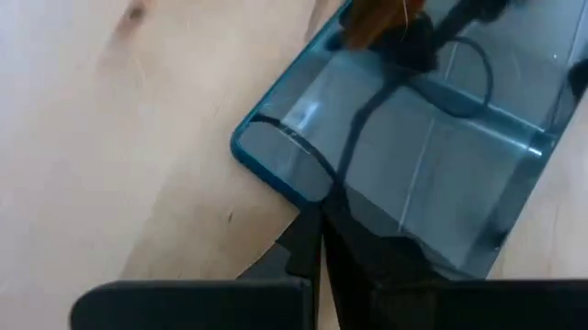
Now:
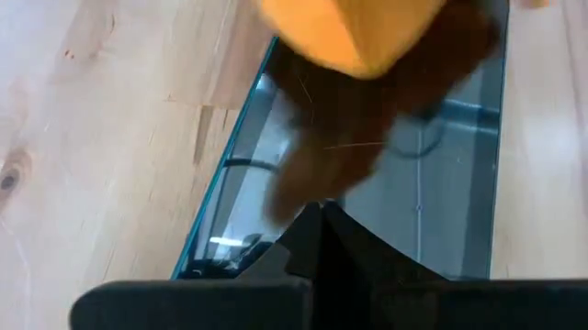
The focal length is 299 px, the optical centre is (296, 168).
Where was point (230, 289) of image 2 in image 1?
on the gripper
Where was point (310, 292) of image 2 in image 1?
on the gripper
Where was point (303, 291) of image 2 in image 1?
on the gripper
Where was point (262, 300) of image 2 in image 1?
on the gripper
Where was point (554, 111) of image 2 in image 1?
out of view
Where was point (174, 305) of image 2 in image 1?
on the gripper
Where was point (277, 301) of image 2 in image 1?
on the gripper
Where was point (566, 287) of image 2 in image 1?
on the gripper
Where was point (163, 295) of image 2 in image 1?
on the gripper
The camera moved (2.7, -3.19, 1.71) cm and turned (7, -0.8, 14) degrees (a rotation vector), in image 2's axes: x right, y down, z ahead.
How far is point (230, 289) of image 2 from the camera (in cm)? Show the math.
In image 1: it moves with the camera, so can't triangulate
Depth ≈ 3.4 cm
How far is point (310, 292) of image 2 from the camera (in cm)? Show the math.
In image 1: it moves with the camera, so can't triangulate
Depth ≈ 3.4 cm
